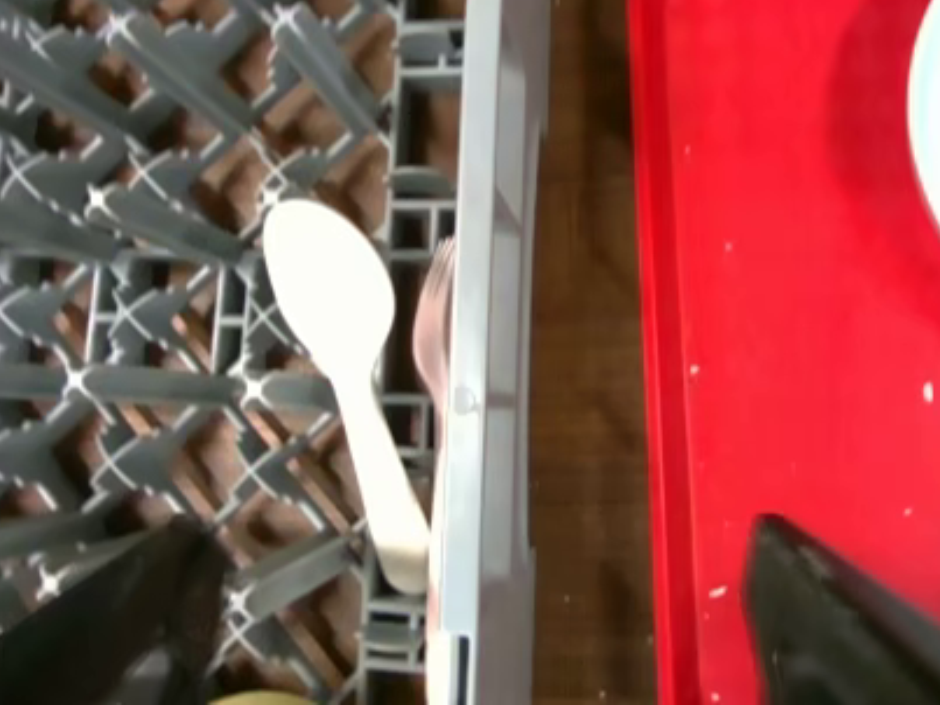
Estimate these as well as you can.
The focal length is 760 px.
The lateral correction needed for the spoon at [316, 248] is to the left.
The along-axis distance from the fingertips to the spoon at [316, 248] works out to 128 mm.
